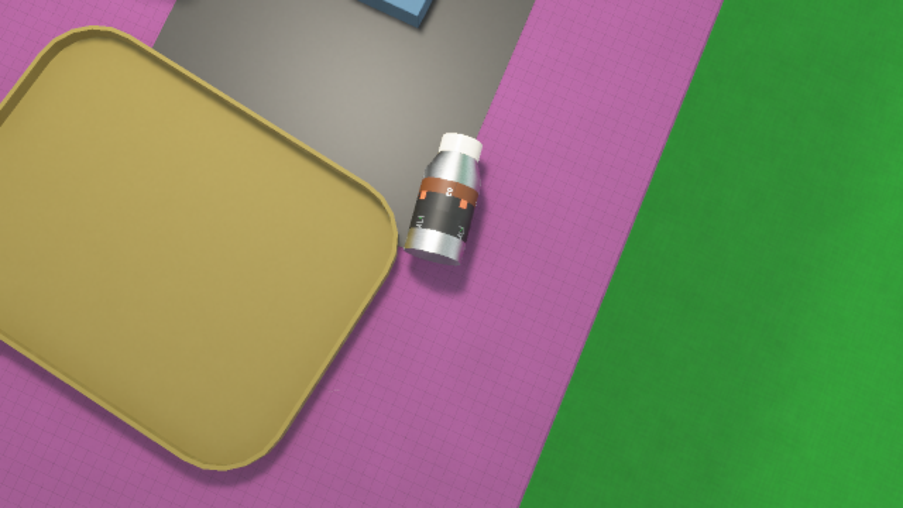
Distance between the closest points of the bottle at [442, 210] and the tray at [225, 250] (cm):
0.6
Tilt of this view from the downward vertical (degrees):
10
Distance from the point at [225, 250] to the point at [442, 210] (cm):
16.5
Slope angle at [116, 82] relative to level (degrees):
0
